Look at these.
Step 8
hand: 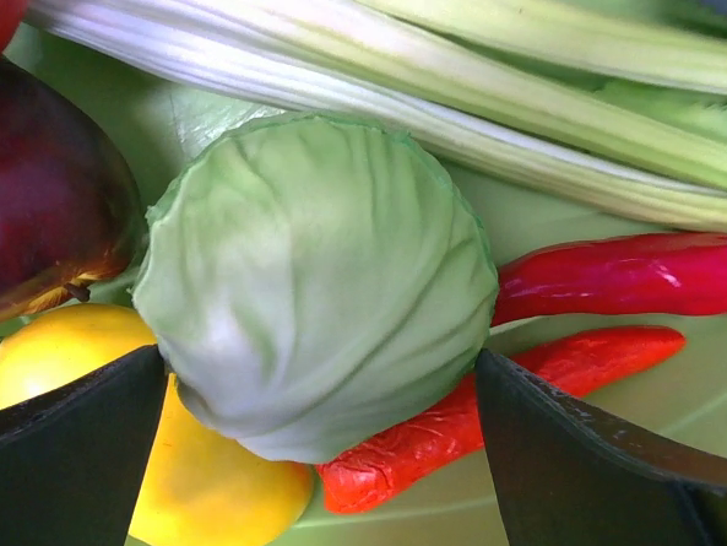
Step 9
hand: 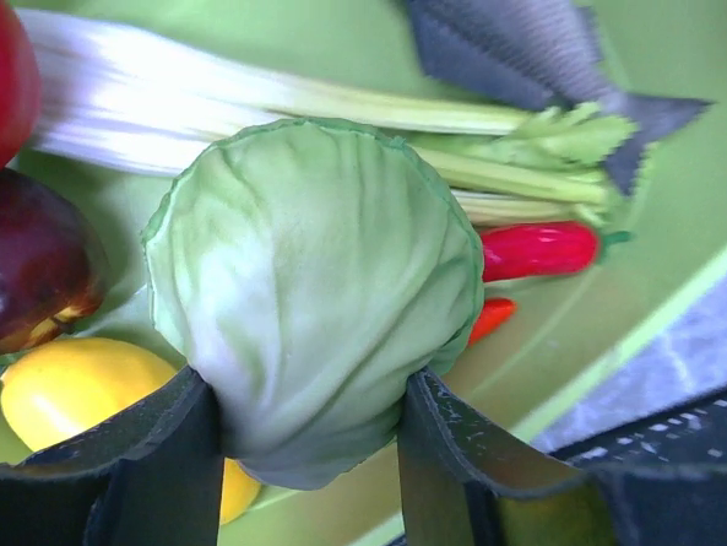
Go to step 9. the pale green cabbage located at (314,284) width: 7.3 cm
